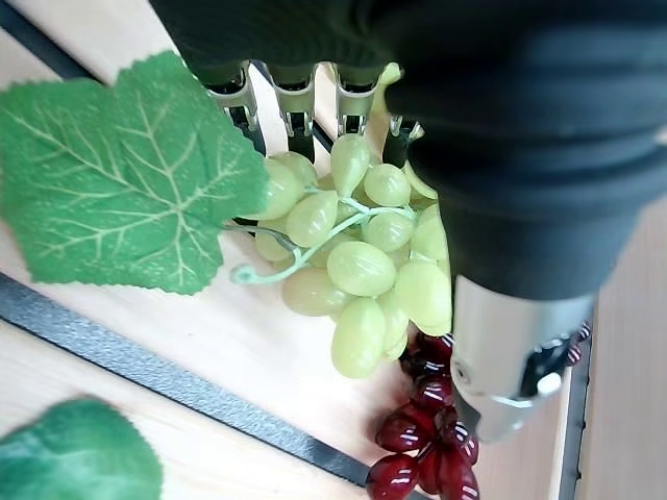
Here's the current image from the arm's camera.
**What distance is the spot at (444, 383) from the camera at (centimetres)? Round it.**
21

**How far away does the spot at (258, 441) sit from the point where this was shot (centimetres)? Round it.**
16

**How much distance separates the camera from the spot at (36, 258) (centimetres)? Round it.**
11

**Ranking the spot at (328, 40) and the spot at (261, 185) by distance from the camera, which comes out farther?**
spot at (261, 185)

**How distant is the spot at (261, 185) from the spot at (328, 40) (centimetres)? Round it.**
6

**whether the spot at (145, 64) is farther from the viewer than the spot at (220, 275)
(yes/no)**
no

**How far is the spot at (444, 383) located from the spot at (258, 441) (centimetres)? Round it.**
11

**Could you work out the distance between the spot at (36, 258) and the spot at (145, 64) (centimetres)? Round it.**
7

